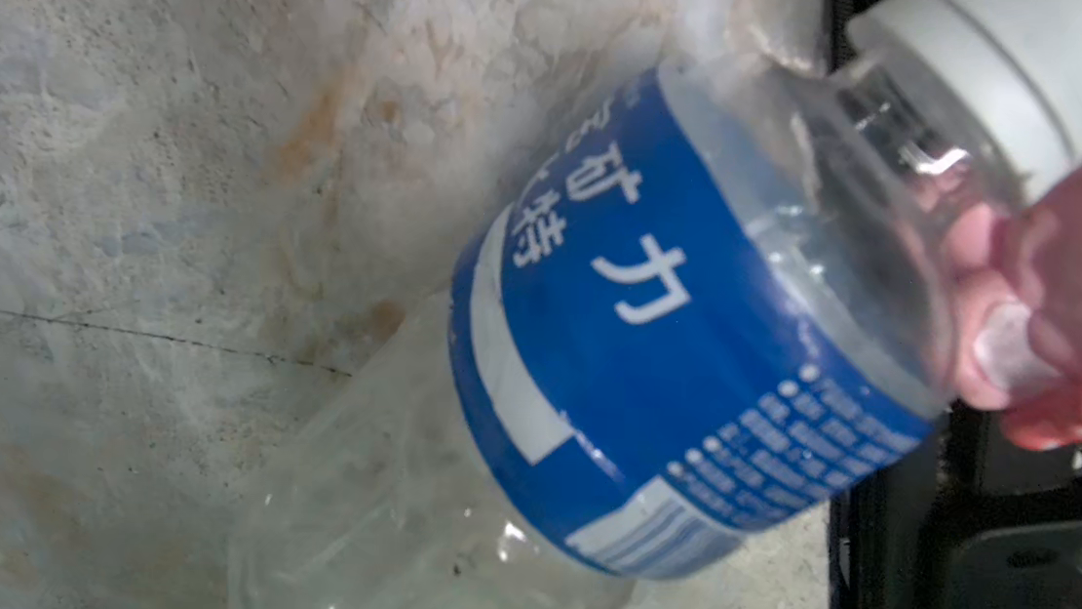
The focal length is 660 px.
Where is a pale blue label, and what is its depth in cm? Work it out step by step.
Position in the image: (670, 411)
Edges: (516, 202), (770, 525)
Apparent span = √((770 - 516)² + (525 - 202)²) = 411 px
Physical span ≈ 5.5 cm
Depth = focal length · physical span / apparent span = 660 · 5.5 / 411 = 8.8 cm
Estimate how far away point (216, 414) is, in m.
0.172
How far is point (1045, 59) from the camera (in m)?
0.076
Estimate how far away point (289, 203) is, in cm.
14.0
